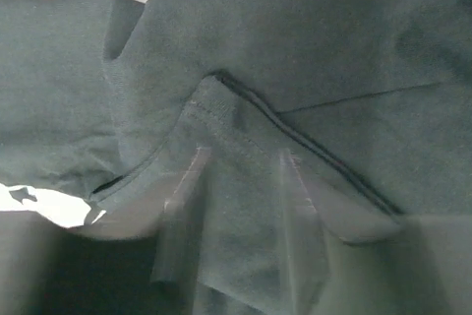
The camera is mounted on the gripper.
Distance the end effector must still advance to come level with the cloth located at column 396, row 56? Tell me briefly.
Looks like 2.3 centimetres.

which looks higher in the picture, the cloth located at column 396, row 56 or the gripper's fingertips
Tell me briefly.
In the picture, the cloth located at column 396, row 56 appears higher than the gripper's fingertips.

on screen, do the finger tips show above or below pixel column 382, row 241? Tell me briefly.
The finger tips appear above pixel column 382, row 241 in the frame.

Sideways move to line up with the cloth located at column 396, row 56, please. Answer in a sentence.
It's 5.6 centimetres right.

